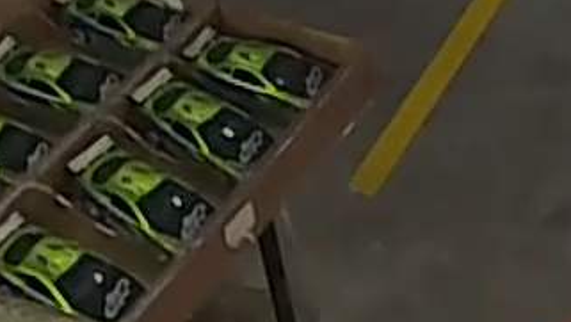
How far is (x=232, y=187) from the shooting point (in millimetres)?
862

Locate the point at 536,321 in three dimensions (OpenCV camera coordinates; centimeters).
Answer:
(32.9, 21.0, 152.8)

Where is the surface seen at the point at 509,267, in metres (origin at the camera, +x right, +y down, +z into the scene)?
(0.285, 0.136, 1.484)

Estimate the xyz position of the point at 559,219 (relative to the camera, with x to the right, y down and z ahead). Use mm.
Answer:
(352, 76, 1495)

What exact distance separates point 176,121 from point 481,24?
3.209ft

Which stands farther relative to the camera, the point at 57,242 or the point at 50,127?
the point at 50,127

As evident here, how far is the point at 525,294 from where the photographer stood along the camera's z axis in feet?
4.946

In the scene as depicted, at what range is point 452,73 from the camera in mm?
1708

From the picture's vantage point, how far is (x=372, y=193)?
1.580 metres

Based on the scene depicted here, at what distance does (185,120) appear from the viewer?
894 mm

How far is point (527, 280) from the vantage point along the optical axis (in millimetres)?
1494

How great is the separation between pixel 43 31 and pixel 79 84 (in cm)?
6.7

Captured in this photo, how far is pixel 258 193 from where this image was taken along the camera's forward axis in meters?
0.867

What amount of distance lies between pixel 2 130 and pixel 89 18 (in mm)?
129

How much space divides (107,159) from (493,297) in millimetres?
763

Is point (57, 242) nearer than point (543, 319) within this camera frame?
Yes

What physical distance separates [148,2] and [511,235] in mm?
797

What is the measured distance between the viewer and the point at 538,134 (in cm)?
169.8

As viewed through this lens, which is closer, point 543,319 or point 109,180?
point 109,180

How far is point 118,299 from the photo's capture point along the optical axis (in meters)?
0.783

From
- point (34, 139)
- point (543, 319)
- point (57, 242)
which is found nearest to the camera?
point (57, 242)

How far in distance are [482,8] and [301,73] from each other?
0.893m

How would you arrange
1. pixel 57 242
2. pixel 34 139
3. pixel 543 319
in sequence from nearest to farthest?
1. pixel 57 242
2. pixel 34 139
3. pixel 543 319
